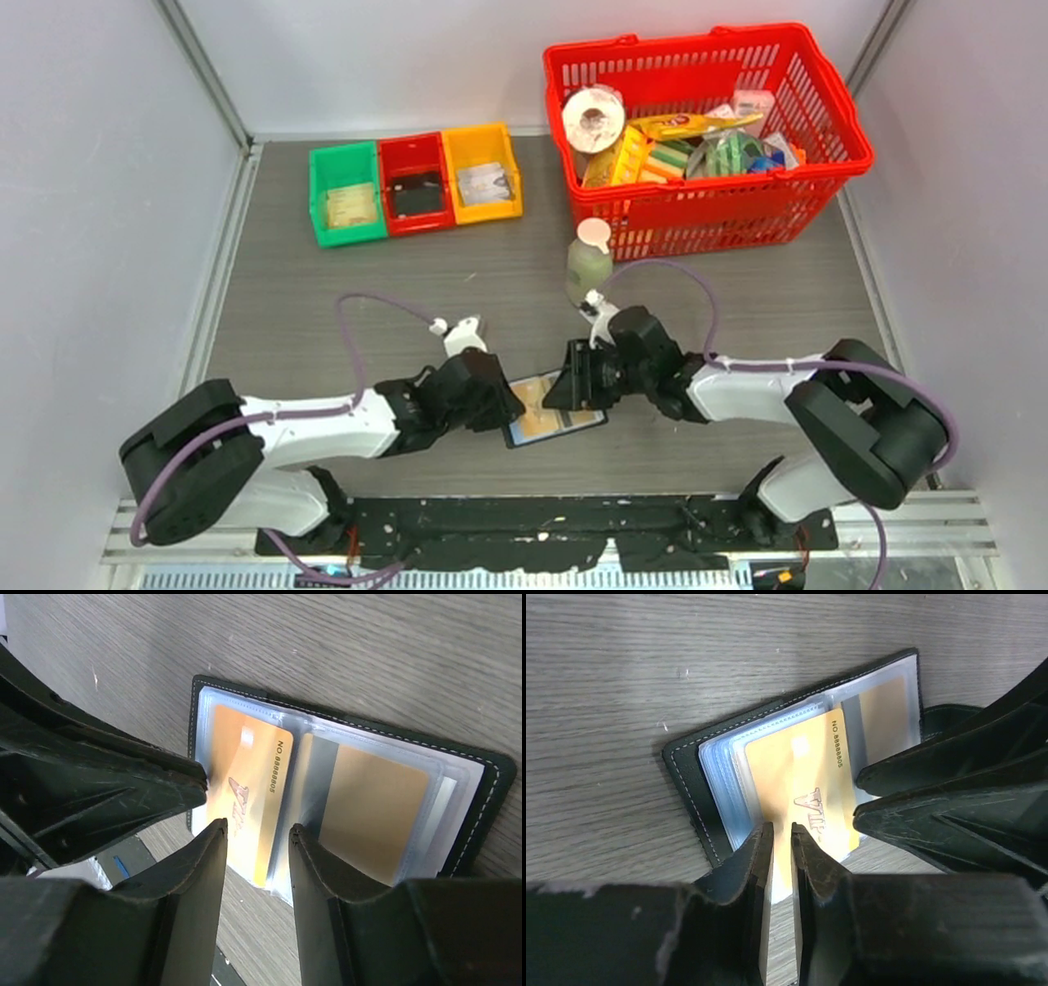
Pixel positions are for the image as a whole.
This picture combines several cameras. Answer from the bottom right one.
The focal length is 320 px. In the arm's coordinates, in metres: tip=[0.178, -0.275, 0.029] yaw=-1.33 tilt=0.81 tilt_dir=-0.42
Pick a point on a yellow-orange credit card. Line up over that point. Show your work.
Yellow-orange credit card: pixel (798, 761)
Going straight down, the gripper lands at: (773, 826)
Offset right in the image ~ 0.014 m
Offset up in the image ~ 0.031 m
Image right, in the arm's axes = (cos(yaw), sin(yaw)) = (cos(-1.33), sin(-1.33)) = (0.238, -0.971)
Image up, in the arm's axes = (-sin(yaw), cos(yaw)) = (0.971, 0.238)
Move = offset right * image right + offset up * image up = 0.014 * (0.238, -0.971) + 0.031 * (0.971, 0.238) = (0.033, -0.006) m
Goal = tip + move = (0.178, -0.275) + (0.033, -0.006) = (0.211, -0.281) m
Distance to move = sqrt(0.033**2 + (-0.006)**2) = 0.034 m
Lined up before moving (within 0.02 m)? 0.034 >= 0.02, so no
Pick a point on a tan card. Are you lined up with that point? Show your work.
Tan card: pixel (885, 708)
Going straight down, the gripper lands at: (773, 826)
Offset right in the image ~ 0.074 m
Offset up in the image ~ 0.055 m
Image right, in the arm's axes = (cos(yaw), sin(yaw)) = (cos(-1.33), sin(-1.33)) = (0.238, -0.971)
Image up, in the arm's axes = (-sin(yaw), cos(yaw)) = (0.971, 0.238)
Move = offset right * image right + offset up * image up = 0.074 * (0.238, -0.971) + 0.055 * (0.971, 0.238) = (0.071, -0.059) m
Goal = tip + move = (0.178, -0.275) + (0.071, -0.059) = (0.249, -0.334) m
Distance to move = sqrt(0.071**2 + (-0.059)**2) = 0.092 m
Lined up (within 0.02 m)? 0.092 >= 0.02, so no
